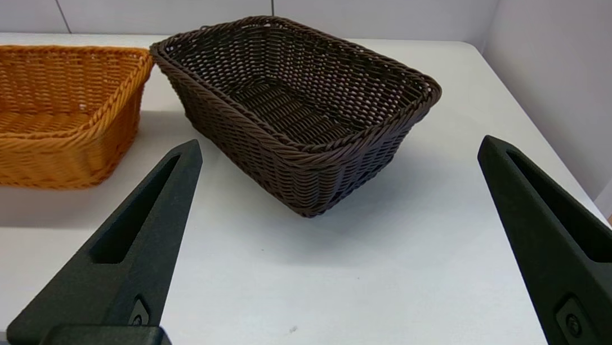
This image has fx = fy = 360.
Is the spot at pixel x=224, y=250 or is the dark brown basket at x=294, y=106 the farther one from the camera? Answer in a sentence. The dark brown basket at x=294, y=106 is farther.
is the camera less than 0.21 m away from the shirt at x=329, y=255 No shirt in view, so I can't say.
